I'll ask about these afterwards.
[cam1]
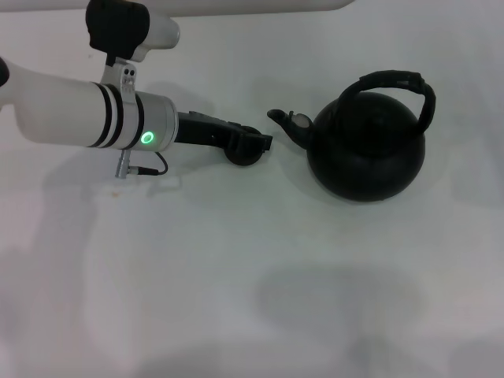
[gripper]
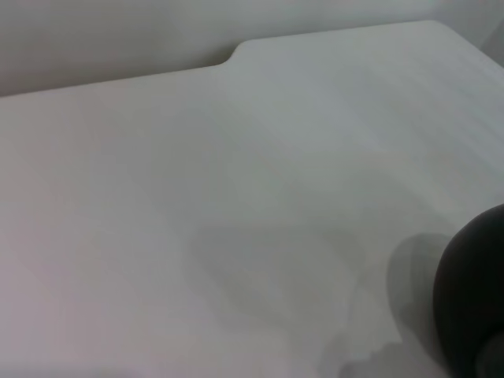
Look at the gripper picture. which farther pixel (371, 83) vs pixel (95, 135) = pixel (371, 83)
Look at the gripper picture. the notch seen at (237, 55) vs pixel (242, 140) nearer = pixel (242, 140)
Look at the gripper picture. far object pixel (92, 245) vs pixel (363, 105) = pixel (363, 105)
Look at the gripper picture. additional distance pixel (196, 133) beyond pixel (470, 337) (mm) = 84
